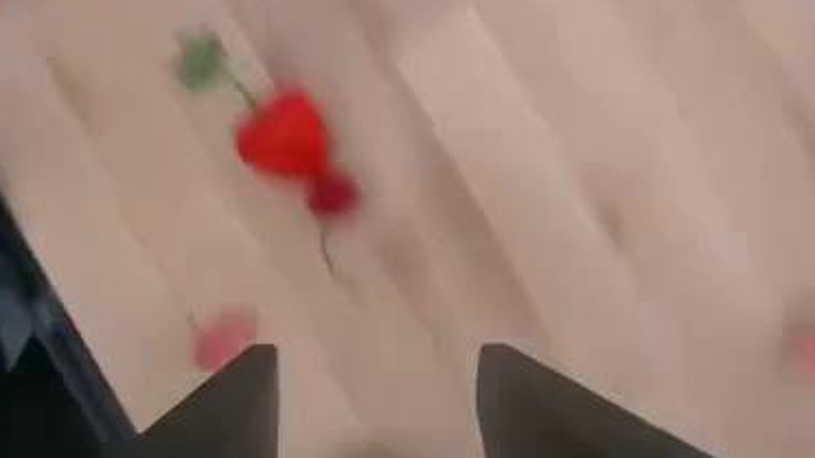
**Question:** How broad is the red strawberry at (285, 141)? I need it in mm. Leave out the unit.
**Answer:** 39

